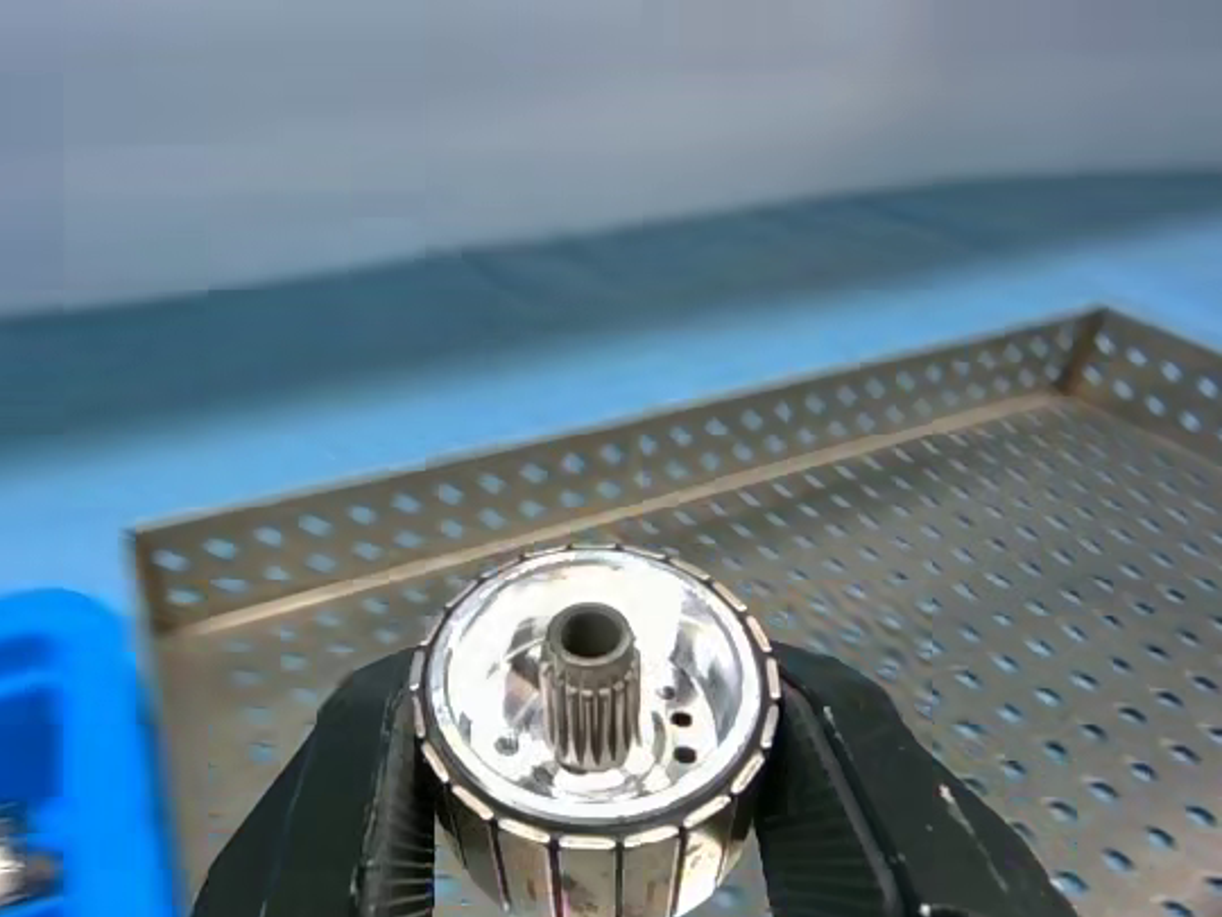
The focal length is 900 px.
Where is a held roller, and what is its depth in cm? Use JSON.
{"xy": [594, 739], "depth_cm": 8.0}
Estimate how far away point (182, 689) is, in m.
0.277
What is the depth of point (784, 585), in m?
0.315
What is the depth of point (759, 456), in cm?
36.7
